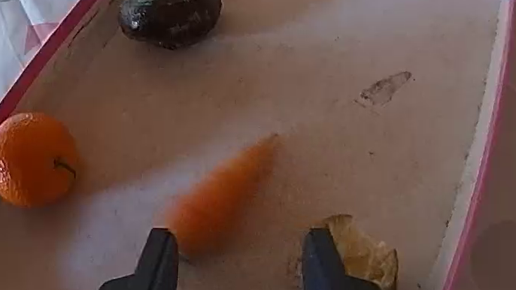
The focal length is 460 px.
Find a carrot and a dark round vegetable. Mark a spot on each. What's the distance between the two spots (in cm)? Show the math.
Carrot: at (201, 219), depth ≈ 15.6 cm
Dark round vegetable: at (167, 12), depth ≈ 19.4 cm
Gap in the image plane ≈ 8.2 cm
Depth gap = 19.4 - 15.6 = 3.8 cm
Total distance = sqrt(gap in the image plane^2 + depth gap^2) = sqrt(8.2^2 + 3.8^2) = 9.0 cm
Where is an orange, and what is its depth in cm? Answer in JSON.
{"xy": [33, 161], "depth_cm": 16.6}
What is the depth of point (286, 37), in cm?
20.8
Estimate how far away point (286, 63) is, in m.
0.201
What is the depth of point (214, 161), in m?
0.183
